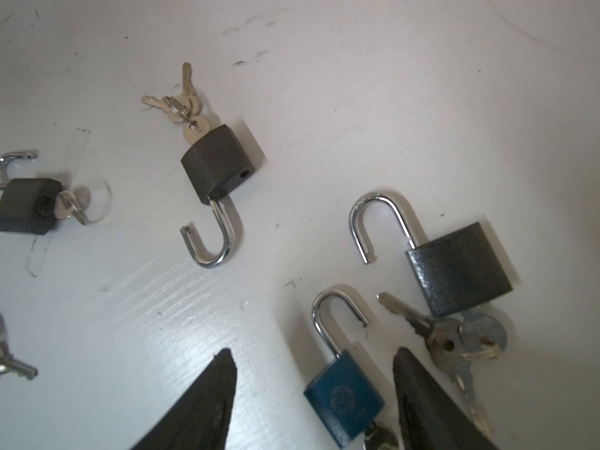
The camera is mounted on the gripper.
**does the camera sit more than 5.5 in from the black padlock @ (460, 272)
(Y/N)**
N

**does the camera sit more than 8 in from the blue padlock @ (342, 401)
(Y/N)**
N

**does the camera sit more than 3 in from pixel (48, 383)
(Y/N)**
Y

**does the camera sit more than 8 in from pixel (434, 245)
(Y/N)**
N

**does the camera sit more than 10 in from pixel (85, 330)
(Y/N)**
N

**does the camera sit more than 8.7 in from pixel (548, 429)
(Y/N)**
N

